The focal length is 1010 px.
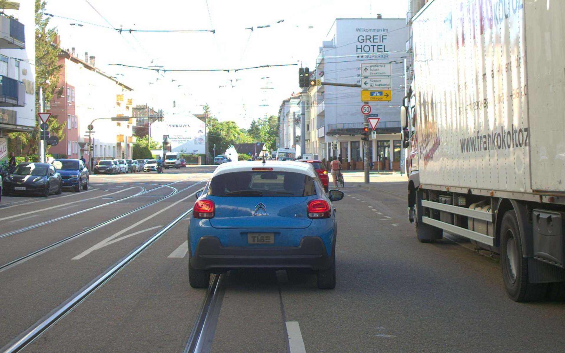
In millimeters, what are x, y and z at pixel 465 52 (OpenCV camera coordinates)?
(2443, -1581, 13285)

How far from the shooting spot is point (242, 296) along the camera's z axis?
1128 cm

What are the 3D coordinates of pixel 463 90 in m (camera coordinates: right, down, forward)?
(2.45, -1.10, 13.52)

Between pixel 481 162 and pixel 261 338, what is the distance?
4884mm

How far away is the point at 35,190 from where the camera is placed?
41589 millimetres

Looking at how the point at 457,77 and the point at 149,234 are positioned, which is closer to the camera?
the point at 457,77

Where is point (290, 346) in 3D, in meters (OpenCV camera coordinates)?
(0.08, 1.42, 8.28)

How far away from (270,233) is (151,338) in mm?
2503

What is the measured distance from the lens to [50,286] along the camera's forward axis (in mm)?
12073

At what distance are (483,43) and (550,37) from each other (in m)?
3.30

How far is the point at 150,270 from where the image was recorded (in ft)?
45.2

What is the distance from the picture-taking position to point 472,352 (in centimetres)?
826

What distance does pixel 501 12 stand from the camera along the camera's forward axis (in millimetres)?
11209

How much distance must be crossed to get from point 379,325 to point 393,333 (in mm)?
436

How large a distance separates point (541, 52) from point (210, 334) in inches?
152

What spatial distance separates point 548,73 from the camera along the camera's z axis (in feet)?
29.3

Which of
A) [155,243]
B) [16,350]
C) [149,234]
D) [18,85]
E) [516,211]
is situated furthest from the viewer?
[18,85]

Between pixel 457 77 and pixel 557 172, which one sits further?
pixel 457 77

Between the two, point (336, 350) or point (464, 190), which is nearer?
point (336, 350)

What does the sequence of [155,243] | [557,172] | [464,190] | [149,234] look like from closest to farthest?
[557,172], [464,190], [155,243], [149,234]

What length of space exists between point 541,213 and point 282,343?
342 centimetres

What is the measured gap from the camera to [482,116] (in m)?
12.4

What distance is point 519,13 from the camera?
33.8 feet
